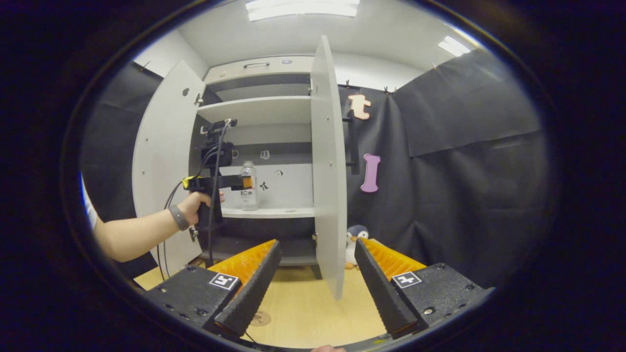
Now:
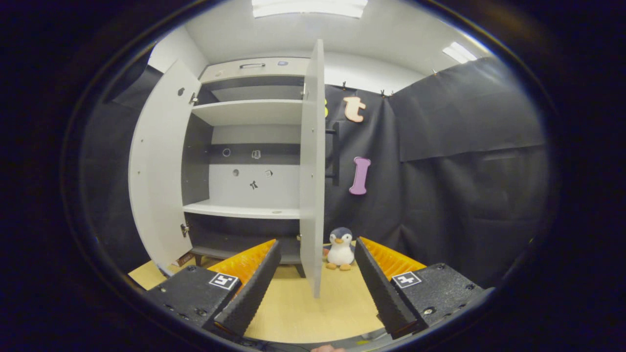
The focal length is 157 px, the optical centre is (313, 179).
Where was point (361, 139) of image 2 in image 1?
[370, 135]
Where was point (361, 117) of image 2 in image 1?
[367, 114]
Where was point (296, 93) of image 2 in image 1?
[302, 90]
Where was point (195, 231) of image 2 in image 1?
[204, 235]
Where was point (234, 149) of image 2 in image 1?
[242, 151]
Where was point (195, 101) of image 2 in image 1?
[201, 102]
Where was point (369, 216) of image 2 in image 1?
[382, 213]
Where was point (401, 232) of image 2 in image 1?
[415, 228]
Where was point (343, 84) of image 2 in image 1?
[346, 82]
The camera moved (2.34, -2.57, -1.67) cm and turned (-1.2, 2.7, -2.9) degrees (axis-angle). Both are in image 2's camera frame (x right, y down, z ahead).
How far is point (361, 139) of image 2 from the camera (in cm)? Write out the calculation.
In image 1: (370, 135)
Lens distortion: too large to triangulate
Depth by eye ≈ 108.2 cm
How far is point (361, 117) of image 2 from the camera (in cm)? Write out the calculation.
In image 1: (367, 114)
Lens distortion: too large to triangulate
Depth by eye ≈ 107.1 cm
